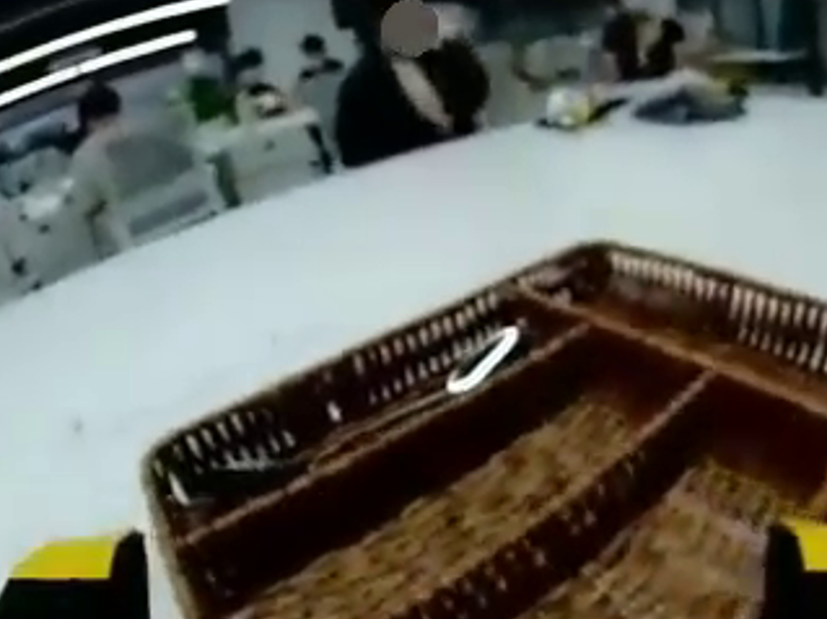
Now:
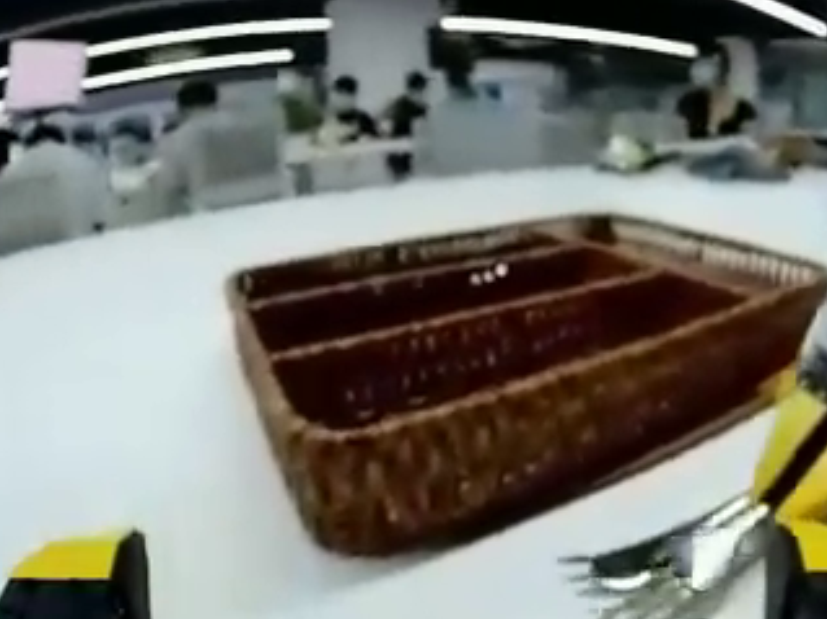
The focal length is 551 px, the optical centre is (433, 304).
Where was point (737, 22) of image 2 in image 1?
out of view
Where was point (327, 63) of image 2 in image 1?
[231, 37]
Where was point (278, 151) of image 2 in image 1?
[193, 146]
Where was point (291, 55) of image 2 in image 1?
[193, 35]
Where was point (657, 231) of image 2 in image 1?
[665, 266]
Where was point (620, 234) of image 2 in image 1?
[617, 266]
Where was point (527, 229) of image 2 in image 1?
[507, 288]
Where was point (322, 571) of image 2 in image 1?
out of view
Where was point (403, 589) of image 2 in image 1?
out of view
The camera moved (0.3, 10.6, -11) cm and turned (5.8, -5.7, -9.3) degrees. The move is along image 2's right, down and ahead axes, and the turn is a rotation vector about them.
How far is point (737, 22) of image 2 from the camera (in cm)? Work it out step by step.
In image 1: out of view, so can't triangulate
Estimated depth ~ 356.3 cm
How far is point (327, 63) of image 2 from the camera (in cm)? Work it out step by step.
In image 1: (231, 37)
Lens distortion: too large to triangulate
Estimated depth ~ 365.9 cm
